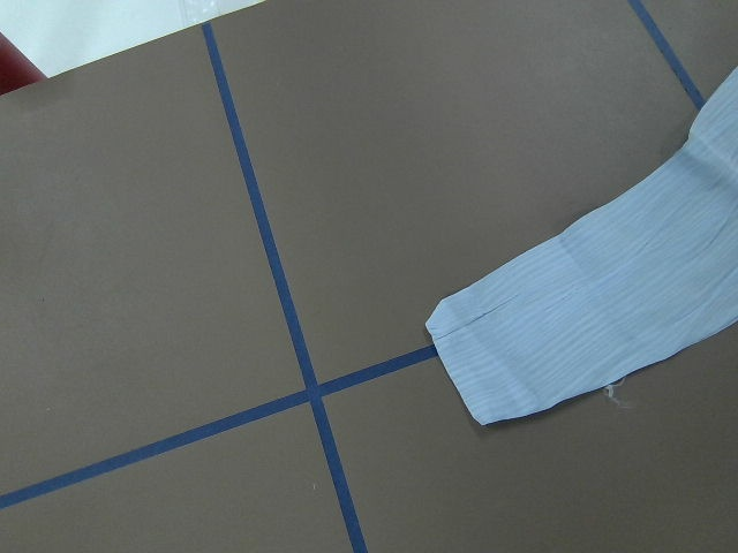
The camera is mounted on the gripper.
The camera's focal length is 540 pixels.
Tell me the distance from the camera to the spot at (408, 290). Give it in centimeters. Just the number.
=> 45.2
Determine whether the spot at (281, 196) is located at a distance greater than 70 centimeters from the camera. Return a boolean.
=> false
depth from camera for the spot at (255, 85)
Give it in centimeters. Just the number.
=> 52.8
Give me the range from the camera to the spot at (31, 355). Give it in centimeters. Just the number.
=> 46.9
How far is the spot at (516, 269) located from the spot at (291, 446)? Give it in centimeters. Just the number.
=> 23.3
